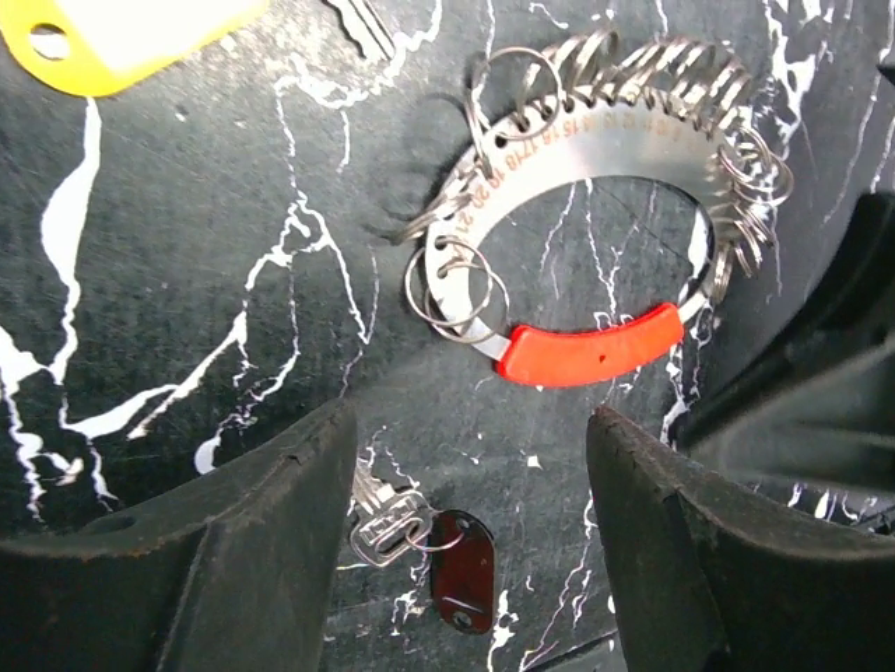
Operator: With x increasing rightward in the image, would sorting the list [the dark-tag key seen at (462, 538), the yellow tag seen at (91, 45)] by ascending x leave it unchanged?
Robot: No.
Operator: Trimming a strip off just one side edge, which side, right or left, would you crop to cut out the dark-tag key seen at (462, 538) but keep the yellow tag seen at (91, 45)?
Robot: Right.
